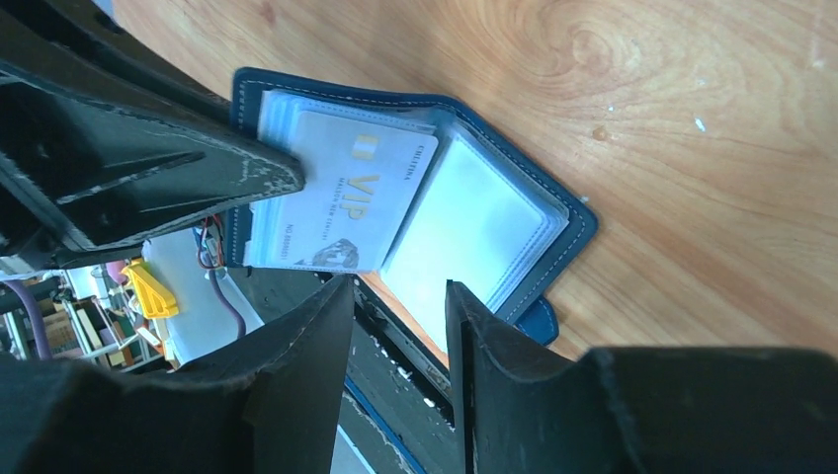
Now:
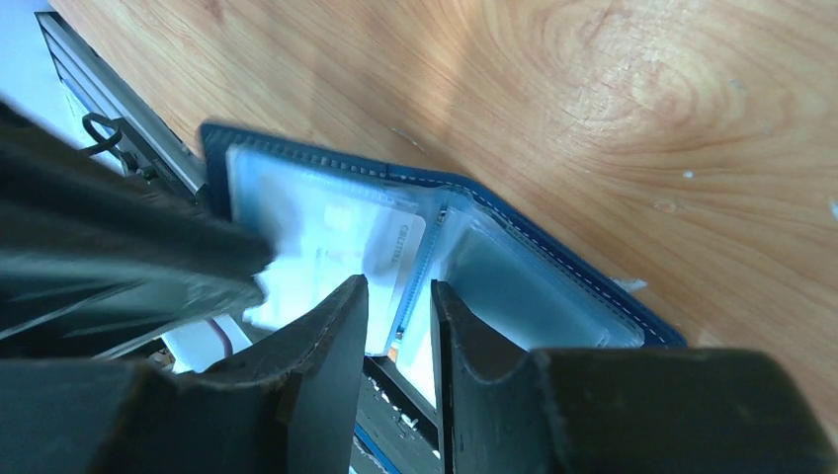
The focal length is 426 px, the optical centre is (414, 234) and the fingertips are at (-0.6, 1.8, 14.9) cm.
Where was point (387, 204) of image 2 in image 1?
[406, 128]
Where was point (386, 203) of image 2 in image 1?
[405, 128]
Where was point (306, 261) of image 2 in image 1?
[329, 191]
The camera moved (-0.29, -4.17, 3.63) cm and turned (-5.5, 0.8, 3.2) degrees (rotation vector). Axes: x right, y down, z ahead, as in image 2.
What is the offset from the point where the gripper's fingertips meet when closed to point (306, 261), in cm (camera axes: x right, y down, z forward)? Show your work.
In image 1: (329, 191)
Lens distortion: small
Corrected for the turn = (329, 191) rotated by (5.5, -0.8, -3.2) degrees = (318, 154)
Shift in y = 154 - 261 = -107 px
Pixels from centre = 154 - 234 = -80 px
Depth = (focal length × move down - pixels from centre × move ahead) / shift = (426 × (-4.17) - (-80) × 3.63) / (-107) = (-1776.42 - (-290.4)) / (-107) = -1486.02 / (-107) = 13.9 cm
Right of the camera = (x - centre x) × depth / focal length = (306 - 414) × 13.9 / 426 = -3.5 cm
Down from the camera = (y - centre y) × depth / focal length = (261 - 234) × 13.9 / 426 = 0.9 cm
Offset = (right, down, depth) - fingertips = (-3.5, 0.9, 13.9) - (-0.6, 1.8, 14.9) = (-2.9, -0.9, -1.0) cm
If I closed now, would that point be between the fingertips? maybe
